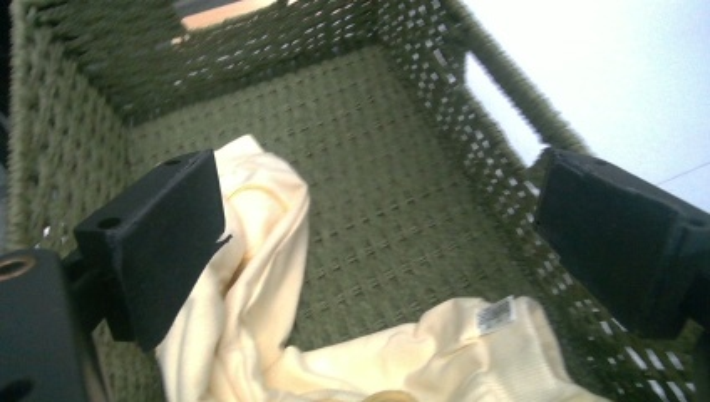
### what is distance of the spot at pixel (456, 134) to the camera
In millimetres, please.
272 mm.

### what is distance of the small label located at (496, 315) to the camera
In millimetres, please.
190 mm.

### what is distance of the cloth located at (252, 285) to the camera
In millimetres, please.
206 mm.

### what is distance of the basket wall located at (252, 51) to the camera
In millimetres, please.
315 mm.

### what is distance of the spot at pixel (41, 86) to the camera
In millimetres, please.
216 mm.

